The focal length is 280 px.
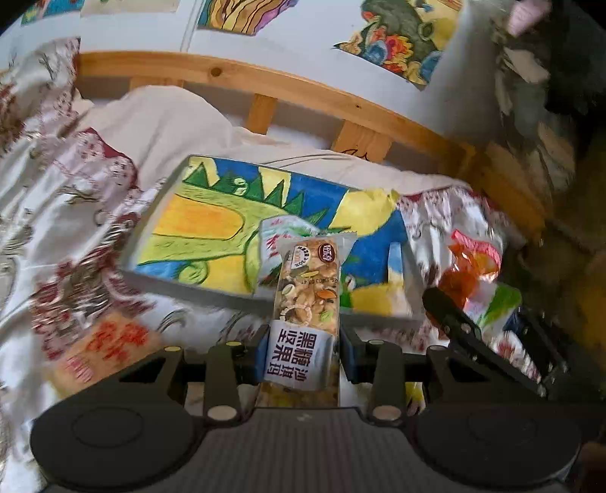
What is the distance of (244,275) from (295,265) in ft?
0.558

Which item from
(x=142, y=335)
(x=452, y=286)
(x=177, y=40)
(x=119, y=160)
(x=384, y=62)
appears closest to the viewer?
(x=452, y=286)

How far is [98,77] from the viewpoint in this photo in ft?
1.180

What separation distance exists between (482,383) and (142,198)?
15.78 inches

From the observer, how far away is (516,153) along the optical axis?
0.479 m

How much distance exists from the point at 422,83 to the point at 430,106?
63mm

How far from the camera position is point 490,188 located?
0.559 meters

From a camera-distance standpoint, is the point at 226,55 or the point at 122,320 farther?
the point at 226,55

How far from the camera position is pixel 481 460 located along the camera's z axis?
0.122ft

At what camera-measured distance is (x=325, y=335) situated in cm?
12.9

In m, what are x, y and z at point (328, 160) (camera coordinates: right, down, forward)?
(0.044, -0.193, 0.498)

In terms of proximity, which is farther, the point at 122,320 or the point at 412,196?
the point at 412,196

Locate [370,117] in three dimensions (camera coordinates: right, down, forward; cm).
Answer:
(13.5, -30.2, 51.2)

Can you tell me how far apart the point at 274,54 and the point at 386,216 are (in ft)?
1.317

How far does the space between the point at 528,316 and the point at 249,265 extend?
0.293m

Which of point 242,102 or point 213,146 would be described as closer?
point 213,146

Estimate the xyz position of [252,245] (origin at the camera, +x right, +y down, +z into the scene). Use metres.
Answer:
(-0.068, -0.025, 0.358)

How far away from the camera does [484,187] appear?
57.8 centimetres

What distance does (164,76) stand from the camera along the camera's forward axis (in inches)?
15.67

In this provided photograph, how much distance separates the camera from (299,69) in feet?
1.591

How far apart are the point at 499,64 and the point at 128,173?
768 mm

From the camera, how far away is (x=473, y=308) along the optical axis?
160mm

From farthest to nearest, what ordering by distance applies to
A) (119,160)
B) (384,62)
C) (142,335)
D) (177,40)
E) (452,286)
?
(384,62) > (177,40) > (119,160) > (142,335) > (452,286)
